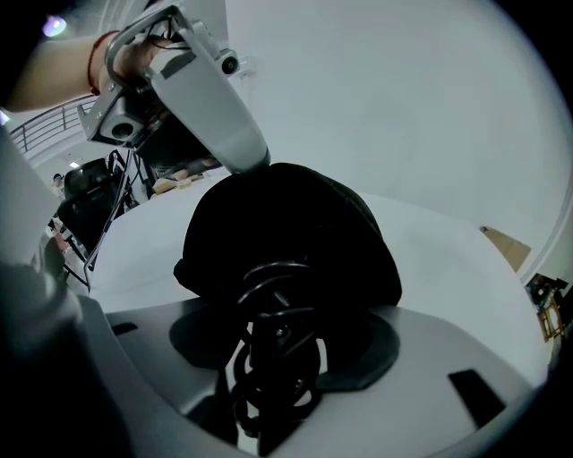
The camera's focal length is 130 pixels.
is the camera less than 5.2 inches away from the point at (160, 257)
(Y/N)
N
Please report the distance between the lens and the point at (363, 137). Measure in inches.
Approximately 14.2 inches
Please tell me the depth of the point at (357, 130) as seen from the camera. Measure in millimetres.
Approximately 356 millimetres
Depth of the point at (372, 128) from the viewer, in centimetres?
Approximately 33.2 centimetres
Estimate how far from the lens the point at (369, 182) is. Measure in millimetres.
Approximately 430 millimetres
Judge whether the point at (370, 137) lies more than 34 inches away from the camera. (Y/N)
N
